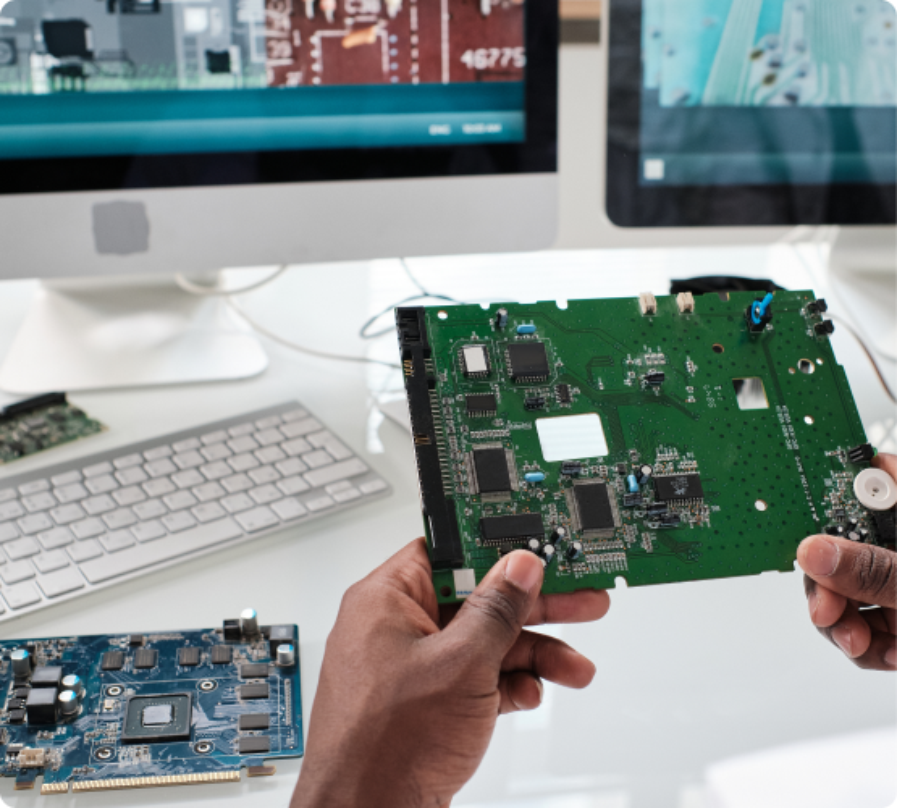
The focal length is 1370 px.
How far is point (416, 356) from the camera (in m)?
0.657
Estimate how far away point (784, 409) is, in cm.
67.0
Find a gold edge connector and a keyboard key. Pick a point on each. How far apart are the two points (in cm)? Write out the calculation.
Gold edge connector: pixel (155, 781), depth ≈ 59.0 cm
Keyboard key: pixel (160, 550), depth ≈ 70.9 cm
Offset across the image ≈ 9.0 cm
Depth offset = 70.9 - 59.0 = 11.9 cm
Straight-line distance = √(offset across the image² + depth offset²) = √(9.0² + 11.9²) = 14.9 cm
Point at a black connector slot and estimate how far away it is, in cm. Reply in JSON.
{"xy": [429, 440], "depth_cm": 63.4}
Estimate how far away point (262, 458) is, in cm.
78.2
